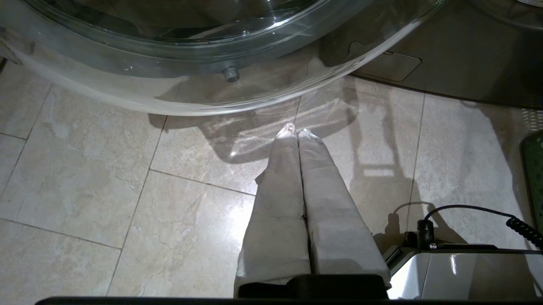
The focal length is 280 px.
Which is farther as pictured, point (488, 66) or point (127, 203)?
point (127, 203)

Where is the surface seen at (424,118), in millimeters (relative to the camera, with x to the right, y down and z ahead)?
(424, -106, 746)

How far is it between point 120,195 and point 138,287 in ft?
0.763

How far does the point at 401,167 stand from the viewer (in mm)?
718

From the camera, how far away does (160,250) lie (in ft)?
2.225

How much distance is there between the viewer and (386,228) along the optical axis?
686mm

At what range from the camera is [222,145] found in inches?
28.83

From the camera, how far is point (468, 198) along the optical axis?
699 mm

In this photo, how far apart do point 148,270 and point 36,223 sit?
0.321m

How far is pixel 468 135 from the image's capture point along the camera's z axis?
734 millimetres

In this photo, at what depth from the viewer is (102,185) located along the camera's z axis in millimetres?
712

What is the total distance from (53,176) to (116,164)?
17.0cm

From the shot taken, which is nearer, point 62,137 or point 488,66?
point 488,66

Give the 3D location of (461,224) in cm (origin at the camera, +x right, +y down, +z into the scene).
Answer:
(48.6, 17.1, 68.6)

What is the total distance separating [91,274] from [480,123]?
3.572 ft

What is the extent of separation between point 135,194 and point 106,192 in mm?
77

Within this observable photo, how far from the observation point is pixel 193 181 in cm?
71.2

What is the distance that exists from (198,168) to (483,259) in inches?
24.48

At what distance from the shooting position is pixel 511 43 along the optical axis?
0.521m

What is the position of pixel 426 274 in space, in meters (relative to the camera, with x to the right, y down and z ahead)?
(0.262, 0.196, 0.453)
